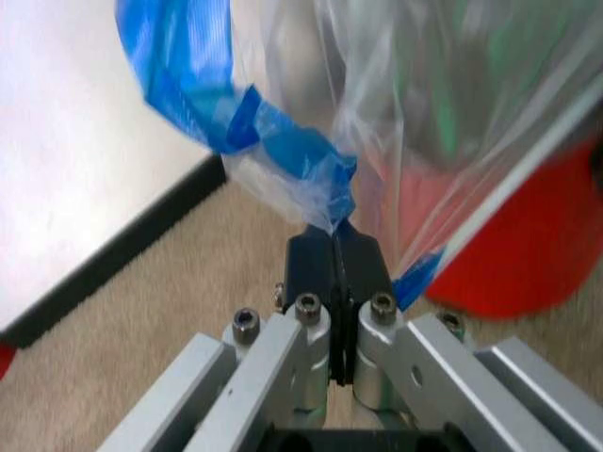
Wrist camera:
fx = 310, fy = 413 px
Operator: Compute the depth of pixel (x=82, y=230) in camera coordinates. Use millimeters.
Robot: 499
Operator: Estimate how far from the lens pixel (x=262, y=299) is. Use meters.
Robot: 0.390
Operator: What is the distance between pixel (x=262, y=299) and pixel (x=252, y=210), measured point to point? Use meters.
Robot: 0.128
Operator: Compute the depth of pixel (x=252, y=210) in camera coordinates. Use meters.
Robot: 0.477
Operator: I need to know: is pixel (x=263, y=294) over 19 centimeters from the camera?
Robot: Yes
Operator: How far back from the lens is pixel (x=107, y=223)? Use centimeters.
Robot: 50.8
